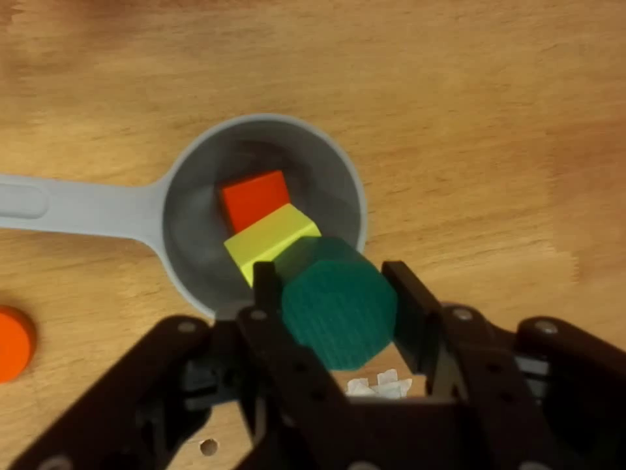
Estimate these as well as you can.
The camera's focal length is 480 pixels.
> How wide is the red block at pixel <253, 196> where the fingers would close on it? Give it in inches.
0.7 in
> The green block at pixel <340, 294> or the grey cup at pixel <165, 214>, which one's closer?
the green block
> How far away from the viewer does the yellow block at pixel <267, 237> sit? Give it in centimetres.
19.8 cm
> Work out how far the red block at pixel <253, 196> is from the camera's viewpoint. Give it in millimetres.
209 mm
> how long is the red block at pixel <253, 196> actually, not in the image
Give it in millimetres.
30 mm
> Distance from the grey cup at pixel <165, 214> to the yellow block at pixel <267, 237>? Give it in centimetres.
4.3 cm
